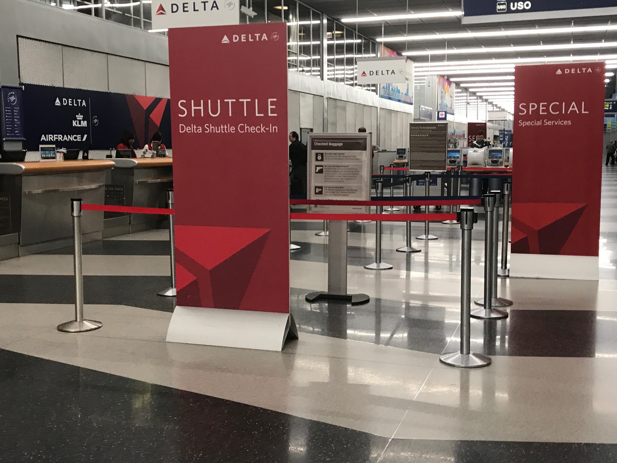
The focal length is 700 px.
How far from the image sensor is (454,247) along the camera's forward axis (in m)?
9.46

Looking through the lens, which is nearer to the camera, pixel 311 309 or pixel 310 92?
pixel 311 309

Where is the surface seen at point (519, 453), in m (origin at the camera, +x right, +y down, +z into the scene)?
(0.92, 0.97, 3.02)

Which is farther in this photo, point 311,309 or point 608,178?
point 608,178

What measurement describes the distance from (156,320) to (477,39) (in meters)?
25.7

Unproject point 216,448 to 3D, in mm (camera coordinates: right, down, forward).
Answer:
(-411, 971, 3130)

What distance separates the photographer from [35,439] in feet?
10.7

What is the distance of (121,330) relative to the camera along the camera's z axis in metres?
5.26

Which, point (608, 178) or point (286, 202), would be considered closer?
point (286, 202)

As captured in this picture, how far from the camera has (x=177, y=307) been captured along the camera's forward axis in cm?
498

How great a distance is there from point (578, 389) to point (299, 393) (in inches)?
61.1

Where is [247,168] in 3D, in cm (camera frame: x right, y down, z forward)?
(-41, -42, 465)

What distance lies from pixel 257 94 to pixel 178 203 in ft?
3.10

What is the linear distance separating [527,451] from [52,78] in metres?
12.3

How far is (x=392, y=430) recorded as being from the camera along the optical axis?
3.29m

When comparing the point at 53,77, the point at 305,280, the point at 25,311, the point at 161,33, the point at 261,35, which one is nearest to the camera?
the point at 261,35

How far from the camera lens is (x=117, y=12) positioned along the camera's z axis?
1561 cm

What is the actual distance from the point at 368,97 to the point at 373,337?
2774cm

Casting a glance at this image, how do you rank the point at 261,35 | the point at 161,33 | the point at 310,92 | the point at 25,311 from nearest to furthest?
1. the point at 261,35
2. the point at 25,311
3. the point at 161,33
4. the point at 310,92

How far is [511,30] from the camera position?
2573 cm

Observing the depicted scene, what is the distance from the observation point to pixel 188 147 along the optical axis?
15.8ft

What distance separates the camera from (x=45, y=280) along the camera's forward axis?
7322 millimetres

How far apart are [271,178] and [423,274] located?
333 centimetres
